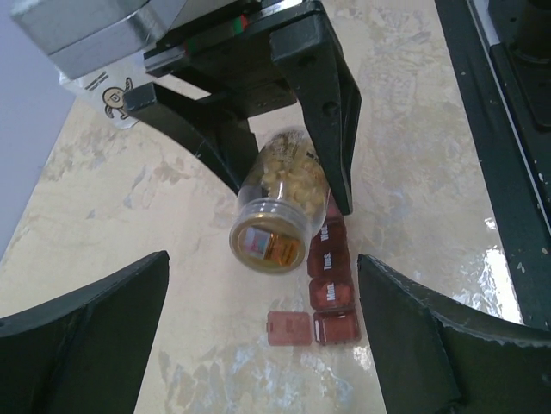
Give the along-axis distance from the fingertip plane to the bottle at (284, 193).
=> 38 mm
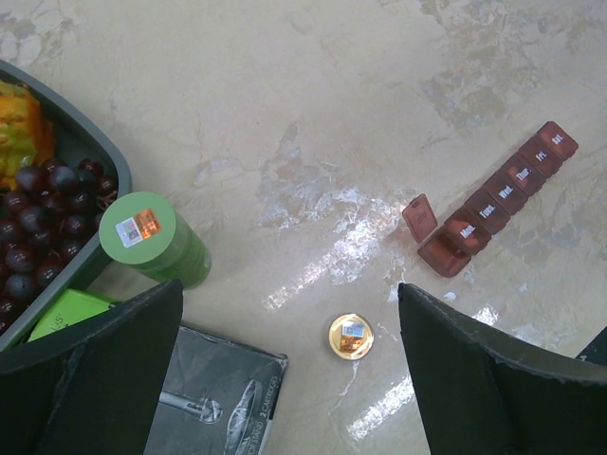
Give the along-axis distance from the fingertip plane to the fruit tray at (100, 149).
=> 183 mm
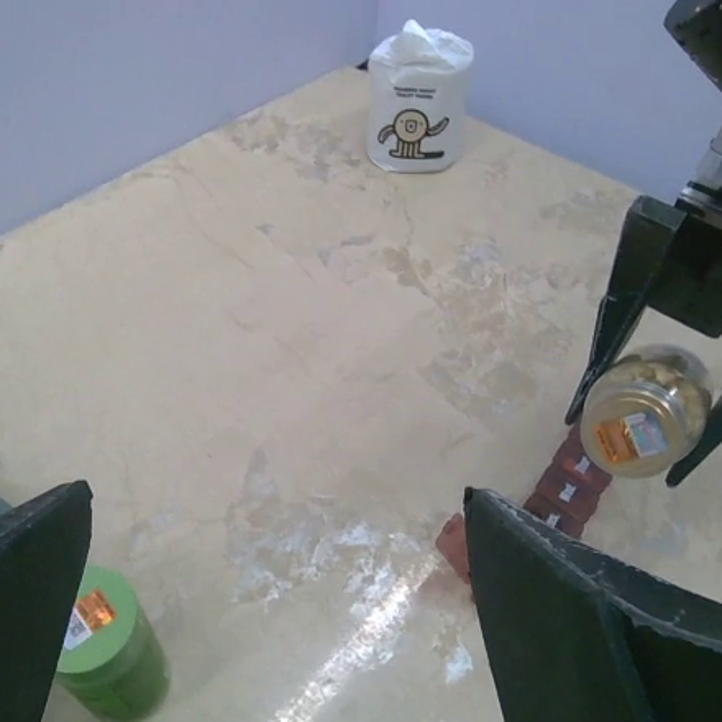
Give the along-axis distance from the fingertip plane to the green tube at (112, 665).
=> 20 mm
